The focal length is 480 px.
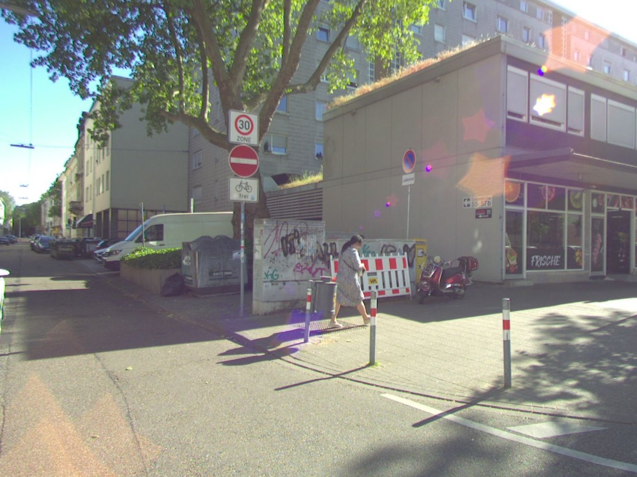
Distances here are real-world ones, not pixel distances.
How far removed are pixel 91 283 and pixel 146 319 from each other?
11.3 metres

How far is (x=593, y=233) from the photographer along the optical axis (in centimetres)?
1630

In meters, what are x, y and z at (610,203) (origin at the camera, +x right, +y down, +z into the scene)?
(10.58, -1.25, 16.93)

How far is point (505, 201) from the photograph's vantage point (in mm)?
13810

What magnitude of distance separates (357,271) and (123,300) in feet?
31.8

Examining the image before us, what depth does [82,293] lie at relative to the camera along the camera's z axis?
16345mm

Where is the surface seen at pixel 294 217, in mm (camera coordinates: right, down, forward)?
(-1217, -1060, 25073)

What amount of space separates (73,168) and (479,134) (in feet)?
218

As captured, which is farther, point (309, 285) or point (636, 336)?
point (309, 285)

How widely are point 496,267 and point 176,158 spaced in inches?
1285

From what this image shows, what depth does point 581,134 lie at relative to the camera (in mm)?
16287

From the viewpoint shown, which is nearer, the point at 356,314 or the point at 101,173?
the point at 356,314

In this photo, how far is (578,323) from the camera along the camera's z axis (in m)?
8.71

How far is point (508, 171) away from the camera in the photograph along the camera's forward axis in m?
13.8

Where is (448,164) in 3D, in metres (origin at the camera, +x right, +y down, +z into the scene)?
(4.27, -2.36, 15.59)

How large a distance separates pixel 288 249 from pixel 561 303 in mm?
6786

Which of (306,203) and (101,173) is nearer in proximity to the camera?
(306,203)

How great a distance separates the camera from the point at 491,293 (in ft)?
44.0

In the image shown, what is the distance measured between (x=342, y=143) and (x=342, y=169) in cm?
115

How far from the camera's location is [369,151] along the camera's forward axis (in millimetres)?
19327

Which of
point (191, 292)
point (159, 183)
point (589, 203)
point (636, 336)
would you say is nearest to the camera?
point (636, 336)

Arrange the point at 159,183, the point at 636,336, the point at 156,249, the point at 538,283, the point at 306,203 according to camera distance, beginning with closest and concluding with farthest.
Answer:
the point at 636,336, the point at 538,283, the point at 156,249, the point at 306,203, the point at 159,183

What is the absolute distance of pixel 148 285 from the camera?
50.2ft
